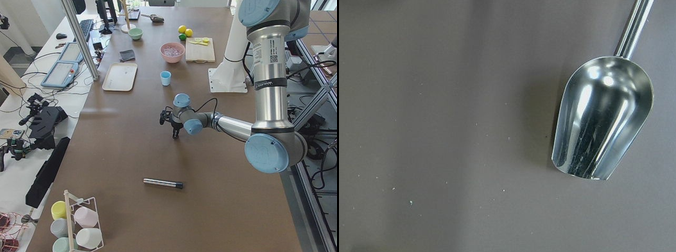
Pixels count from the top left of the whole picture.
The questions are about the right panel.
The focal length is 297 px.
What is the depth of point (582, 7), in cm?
36.6
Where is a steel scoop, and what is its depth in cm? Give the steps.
Location: (605, 117)
Opposite edges: (590, 60), (653, 100)
Size in the image = sqrt((653 - 590)**2 + (100 - 60)**2) = 75 px
Real size ~ 8.1 cm
Depth = focal length * real size / size in the image = 297 * 8.1 / 75 = 32.1 cm
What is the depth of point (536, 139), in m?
0.362
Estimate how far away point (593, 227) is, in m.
0.360
